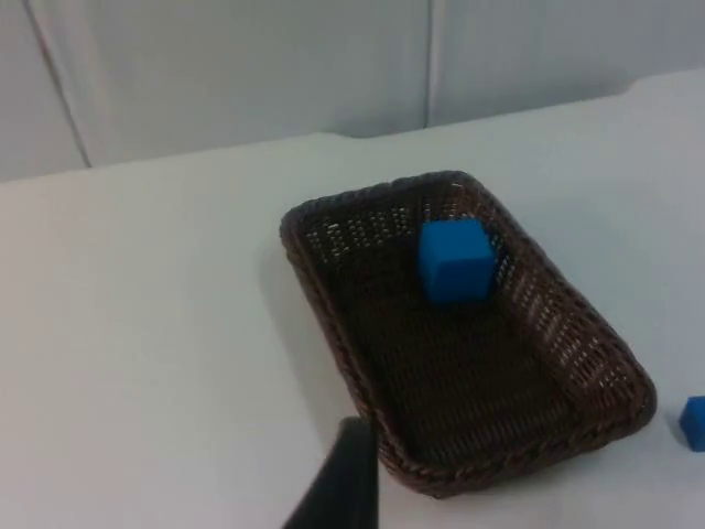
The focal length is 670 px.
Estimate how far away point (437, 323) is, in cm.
56.4
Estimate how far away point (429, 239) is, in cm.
56.1
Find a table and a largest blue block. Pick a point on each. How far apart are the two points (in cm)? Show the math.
Table: at (154, 330), depth ~ 57.7 cm
Largest blue block: at (454, 258), depth ~ 54.2 cm
Offset across the image ~ 25.7 cm
Depth offset = 57.7 - 54.2 = 3.5 cm
Straight-line distance = sqrt(offset across the image**2 + depth offset**2) = sqrt(25.7**2 + 3.5**2) = 25.9 cm
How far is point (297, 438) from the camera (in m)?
0.50
